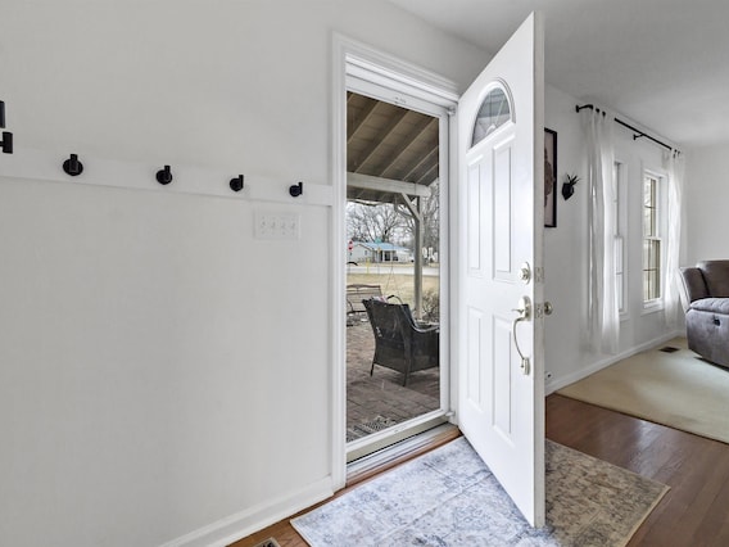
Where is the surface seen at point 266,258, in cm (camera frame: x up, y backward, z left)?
(6, -162, 41)

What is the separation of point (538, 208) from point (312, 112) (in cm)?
105

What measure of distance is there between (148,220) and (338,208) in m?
0.79

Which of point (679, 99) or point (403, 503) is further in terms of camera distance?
point (679, 99)

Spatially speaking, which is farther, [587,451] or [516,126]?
[587,451]

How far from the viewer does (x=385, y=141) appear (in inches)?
90.6

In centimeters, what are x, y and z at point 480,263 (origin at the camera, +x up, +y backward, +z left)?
(5, -211, -63)

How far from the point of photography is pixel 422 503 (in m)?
1.73

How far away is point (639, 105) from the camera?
12.0 feet

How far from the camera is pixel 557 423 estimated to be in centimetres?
260

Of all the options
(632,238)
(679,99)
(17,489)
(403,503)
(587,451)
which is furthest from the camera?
(632,238)

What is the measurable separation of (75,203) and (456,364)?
212 cm

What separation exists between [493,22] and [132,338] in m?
2.44

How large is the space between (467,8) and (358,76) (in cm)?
71

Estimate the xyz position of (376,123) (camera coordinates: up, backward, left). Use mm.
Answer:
(864, -2240, -70)

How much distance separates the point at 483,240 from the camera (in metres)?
2.06

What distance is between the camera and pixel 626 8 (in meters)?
2.14

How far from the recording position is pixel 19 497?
1160mm

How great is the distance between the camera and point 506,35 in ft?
7.72

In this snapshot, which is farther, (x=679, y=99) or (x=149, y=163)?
(x=679, y=99)

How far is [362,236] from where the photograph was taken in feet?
7.16

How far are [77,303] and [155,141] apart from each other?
605 millimetres

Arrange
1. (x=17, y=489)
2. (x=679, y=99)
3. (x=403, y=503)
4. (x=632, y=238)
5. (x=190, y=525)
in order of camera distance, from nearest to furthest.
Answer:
(x=17, y=489)
(x=190, y=525)
(x=403, y=503)
(x=679, y=99)
(x=632, y=238)
